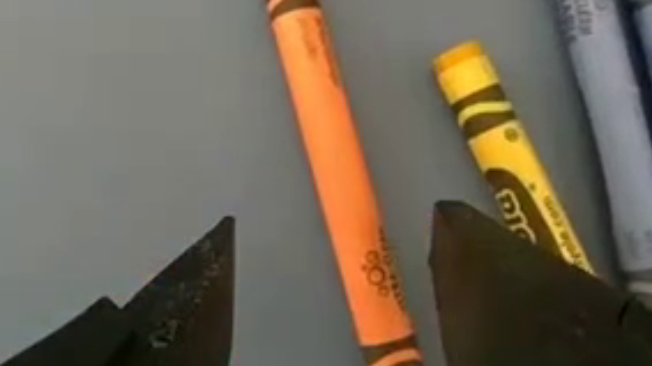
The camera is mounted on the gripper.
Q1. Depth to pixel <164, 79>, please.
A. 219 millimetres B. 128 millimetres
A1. B

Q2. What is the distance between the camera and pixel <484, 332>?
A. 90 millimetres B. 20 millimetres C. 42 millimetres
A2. A

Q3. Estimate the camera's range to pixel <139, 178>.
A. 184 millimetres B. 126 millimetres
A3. B

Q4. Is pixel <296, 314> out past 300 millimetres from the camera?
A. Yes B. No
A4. B

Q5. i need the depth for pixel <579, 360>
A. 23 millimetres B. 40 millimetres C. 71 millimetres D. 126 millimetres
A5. C

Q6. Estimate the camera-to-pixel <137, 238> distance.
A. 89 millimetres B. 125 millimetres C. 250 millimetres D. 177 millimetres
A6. B

